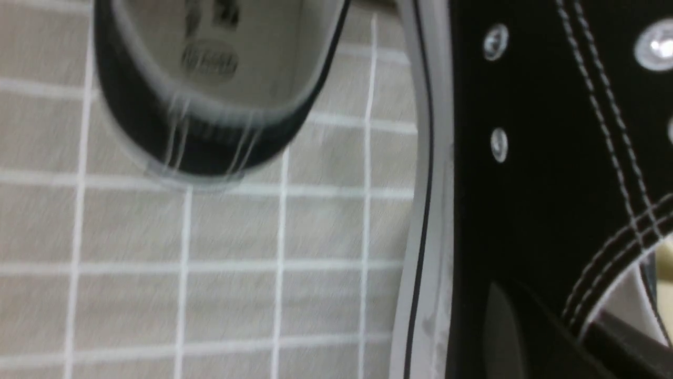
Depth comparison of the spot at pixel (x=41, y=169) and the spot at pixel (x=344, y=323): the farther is the spot at pixel (x=344, y=323).
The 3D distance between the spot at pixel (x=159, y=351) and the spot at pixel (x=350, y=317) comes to 0.10 m.
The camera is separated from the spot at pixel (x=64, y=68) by 0.23 m.
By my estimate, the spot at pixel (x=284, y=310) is 0.26 m from the camera.
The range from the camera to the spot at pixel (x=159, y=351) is 0.24 m.
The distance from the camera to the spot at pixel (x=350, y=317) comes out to 0.27 m.
